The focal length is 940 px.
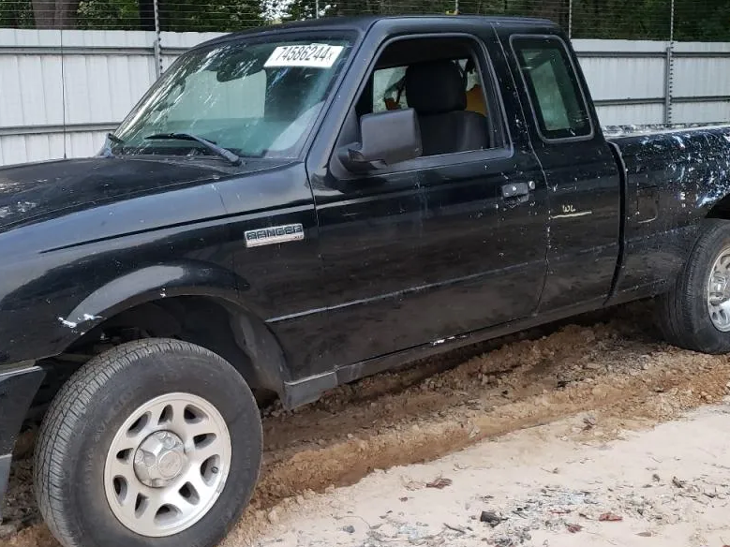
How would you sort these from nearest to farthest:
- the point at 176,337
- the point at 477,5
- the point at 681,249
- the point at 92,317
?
the point at 92,317, the point at 176,337, the point at 681,249, the point at 477,5

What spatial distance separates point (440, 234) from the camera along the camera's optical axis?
13.8 feet

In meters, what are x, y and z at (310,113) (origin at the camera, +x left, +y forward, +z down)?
(0.23, 3.89, -0.66)

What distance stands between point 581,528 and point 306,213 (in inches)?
64.3

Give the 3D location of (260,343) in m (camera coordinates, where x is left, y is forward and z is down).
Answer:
(0.42, 3.74, 0.28)

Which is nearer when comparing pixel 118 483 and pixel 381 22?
pixel 118 483

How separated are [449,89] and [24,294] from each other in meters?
2.49

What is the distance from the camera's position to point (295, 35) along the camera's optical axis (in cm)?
439

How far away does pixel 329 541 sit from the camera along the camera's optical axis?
3.60m

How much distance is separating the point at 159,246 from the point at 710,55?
763 inches

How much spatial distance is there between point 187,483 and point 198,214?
992 mm

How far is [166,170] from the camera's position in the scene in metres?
3.70

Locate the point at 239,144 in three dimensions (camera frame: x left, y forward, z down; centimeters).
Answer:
(53, 393, -54)

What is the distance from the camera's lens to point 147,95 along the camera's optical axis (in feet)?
15.9

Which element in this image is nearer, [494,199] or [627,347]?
[494,199]

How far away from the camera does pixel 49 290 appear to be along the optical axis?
9.93 ft

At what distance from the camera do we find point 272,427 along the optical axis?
16.0ft

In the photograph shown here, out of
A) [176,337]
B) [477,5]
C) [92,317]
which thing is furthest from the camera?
[477,5]

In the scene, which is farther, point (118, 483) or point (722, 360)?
point (722, 360)

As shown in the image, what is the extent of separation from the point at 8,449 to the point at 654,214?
3.76 meters

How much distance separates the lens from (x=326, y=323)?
3.85 metres

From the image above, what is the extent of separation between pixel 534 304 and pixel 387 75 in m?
1.36

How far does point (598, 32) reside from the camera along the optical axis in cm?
1926
